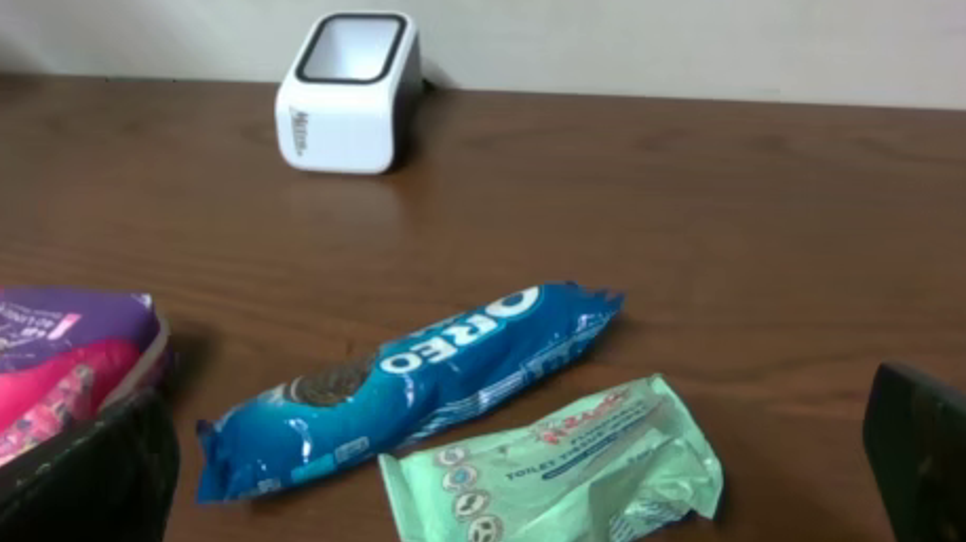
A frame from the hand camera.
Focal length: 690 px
**With y measured upward from the image's bottom edge, is the y of the blue Oreo pack less than the y of the green packet at [526, 498]?**
No

**If a vertical line swept across the image from right to left, which would it hit last: the green packet at [526, 498] or the blue Oreo pack?**
The blue Oreo pack

**Does moving the green packet at [526, 498] rightward, as the camera sees it, eat into the gap between it and the blue Oreo pack?**
No

**Taking the top-left corner as the origin, which would have the minimum y pixel coordinate, the green packet at [526, 498] or the blue Oreo pack?**
The blue Oreo pack

